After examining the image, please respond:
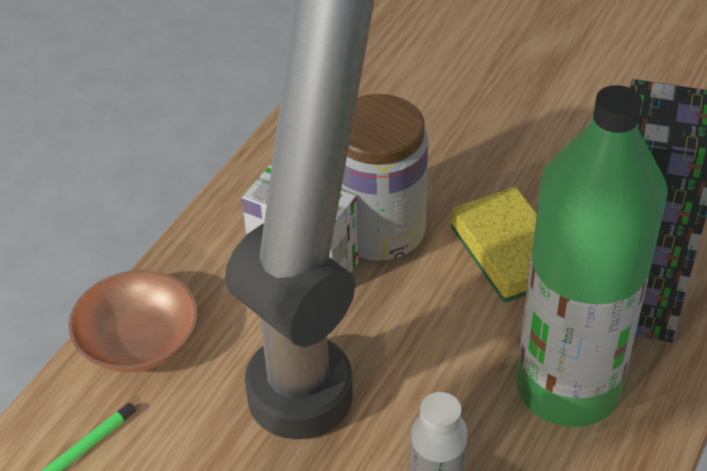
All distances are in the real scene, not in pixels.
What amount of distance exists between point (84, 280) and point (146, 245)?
0.139m

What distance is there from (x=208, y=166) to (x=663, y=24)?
1310 millimetres

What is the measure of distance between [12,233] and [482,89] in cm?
136.1

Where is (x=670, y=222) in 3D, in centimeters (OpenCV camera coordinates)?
(24.8, -1.0, 95.1)

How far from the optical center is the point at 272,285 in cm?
88.1

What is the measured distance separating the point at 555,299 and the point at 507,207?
250mm

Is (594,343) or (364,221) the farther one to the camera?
(364,221)

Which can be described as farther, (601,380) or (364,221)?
(364,221)

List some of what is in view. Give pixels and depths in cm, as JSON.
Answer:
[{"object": "jar", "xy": [387, 175], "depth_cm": 104.0}, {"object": "bottle", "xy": [590, 265], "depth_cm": 85.2}]

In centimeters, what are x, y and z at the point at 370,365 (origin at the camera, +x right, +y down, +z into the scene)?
(1.5, 11.1, 104.1)

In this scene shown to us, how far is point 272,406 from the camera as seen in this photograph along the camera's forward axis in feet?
3.186

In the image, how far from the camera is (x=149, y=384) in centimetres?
103.2

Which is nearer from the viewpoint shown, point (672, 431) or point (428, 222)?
point (672, 431)

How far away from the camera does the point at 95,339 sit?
1.058m

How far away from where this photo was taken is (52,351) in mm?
2173

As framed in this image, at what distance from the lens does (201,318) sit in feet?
3.548

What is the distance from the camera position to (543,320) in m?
0.921

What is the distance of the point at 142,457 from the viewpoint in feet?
3.222
